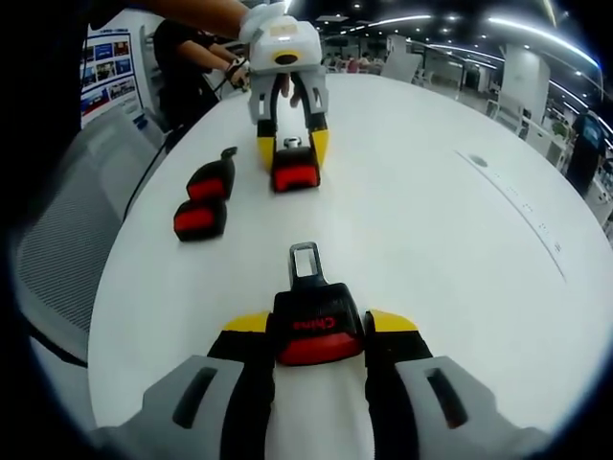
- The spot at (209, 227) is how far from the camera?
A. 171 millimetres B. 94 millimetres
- A
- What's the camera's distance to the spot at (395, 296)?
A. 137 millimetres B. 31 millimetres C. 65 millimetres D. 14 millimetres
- A
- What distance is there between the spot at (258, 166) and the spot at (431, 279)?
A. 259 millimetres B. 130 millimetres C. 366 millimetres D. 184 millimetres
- A
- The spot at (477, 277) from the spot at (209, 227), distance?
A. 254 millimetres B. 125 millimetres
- A
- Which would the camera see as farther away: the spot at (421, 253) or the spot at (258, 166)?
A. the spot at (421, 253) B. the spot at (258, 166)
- B
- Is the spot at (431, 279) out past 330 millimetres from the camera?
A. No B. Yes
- A
